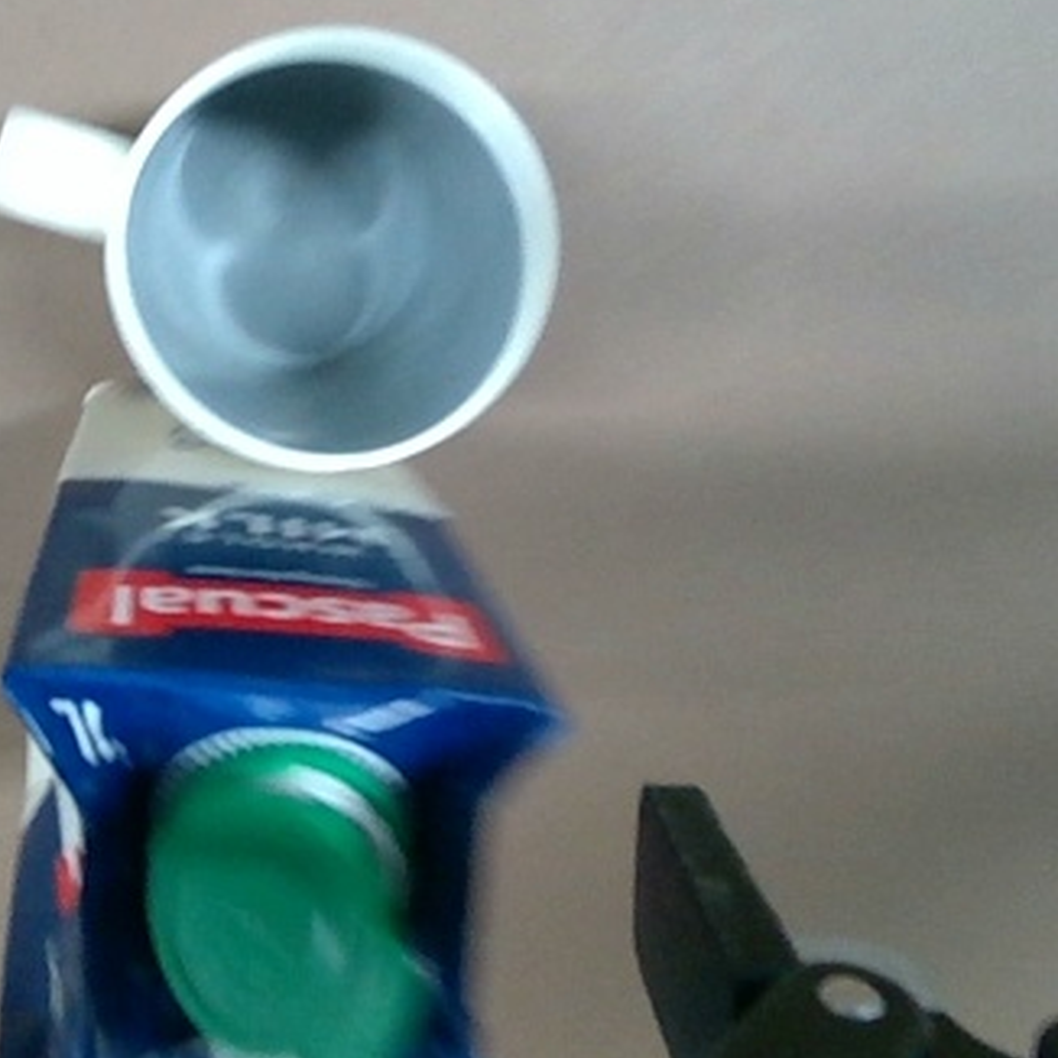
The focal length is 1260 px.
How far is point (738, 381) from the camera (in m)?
0.35
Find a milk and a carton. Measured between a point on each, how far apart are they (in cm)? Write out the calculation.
Milk: at (277, 819), depth ~ 15.4 cm
Carton: at (270, 900), depth ~ 15.2 cm
Offset across the image ~ 0.9 cm
Depth offset = 15.4 - 15.2 = 0.2 cm
Distance = sqrt(offset across the image**2 + depth offset**2) = sqrt(0.9**2 + 0.2**2) = 0.9 cm
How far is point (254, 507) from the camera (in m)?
0.22
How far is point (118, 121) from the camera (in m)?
0.32
